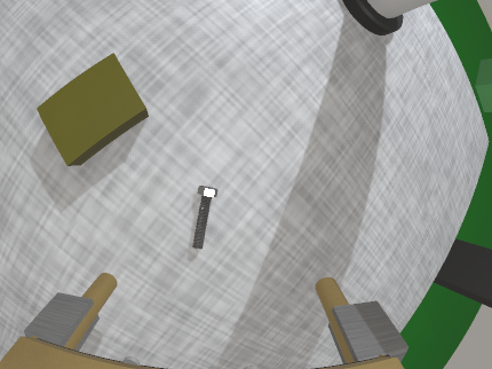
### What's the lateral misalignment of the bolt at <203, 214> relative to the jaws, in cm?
left: 1.2

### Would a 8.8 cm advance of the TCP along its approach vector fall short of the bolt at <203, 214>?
No.

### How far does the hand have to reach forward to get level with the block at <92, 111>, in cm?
3.4

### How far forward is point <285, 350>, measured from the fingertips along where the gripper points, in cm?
7.8

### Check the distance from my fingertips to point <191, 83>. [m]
0.139

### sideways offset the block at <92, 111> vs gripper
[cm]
left: 7.4

